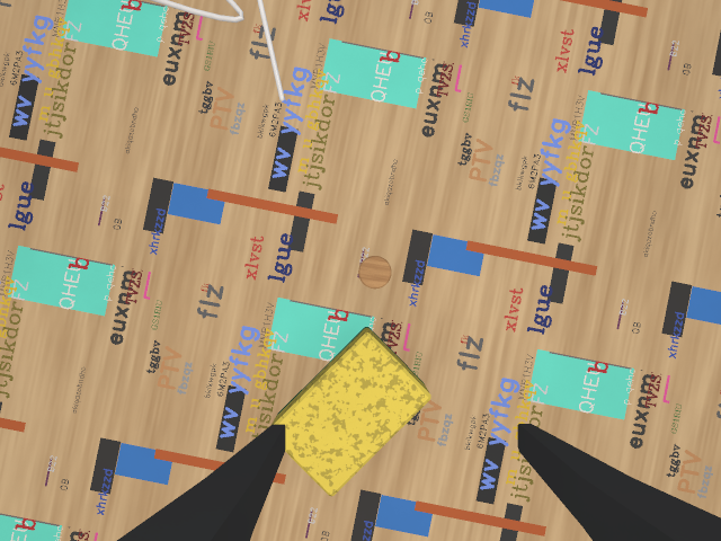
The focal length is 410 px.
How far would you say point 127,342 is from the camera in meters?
0.28

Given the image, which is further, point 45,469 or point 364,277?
point 45,469

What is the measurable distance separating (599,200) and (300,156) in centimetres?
21.2

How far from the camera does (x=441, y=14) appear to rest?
0.29 m

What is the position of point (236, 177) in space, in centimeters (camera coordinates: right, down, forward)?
(-8.7, -6.5, 28.6)

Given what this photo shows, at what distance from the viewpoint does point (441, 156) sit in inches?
11.25

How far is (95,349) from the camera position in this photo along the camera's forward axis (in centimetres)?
28.5

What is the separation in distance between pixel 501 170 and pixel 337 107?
0.405ft

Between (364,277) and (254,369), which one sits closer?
(364,277)

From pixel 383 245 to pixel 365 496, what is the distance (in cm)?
17.6

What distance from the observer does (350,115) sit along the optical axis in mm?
286

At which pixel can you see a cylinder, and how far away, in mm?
[374,272], 251 mm

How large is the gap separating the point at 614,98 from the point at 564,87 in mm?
36

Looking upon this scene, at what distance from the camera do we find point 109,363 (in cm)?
28.5

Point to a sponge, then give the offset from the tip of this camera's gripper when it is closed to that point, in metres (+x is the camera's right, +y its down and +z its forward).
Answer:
(350, 410), offset (-0.020, 0.030, 0.113)

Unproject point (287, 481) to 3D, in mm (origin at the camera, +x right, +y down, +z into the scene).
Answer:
(-51, 147, 284)

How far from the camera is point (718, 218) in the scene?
286 millimetres

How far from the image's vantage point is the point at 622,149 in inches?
11.26
